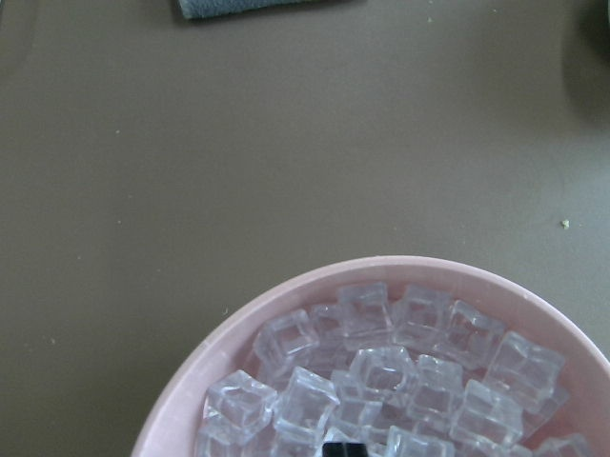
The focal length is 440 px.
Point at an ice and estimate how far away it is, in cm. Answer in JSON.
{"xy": [524, 368], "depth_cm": 18.6}
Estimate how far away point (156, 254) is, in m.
0.254
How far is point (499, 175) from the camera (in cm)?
28.0
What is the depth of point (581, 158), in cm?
28.6
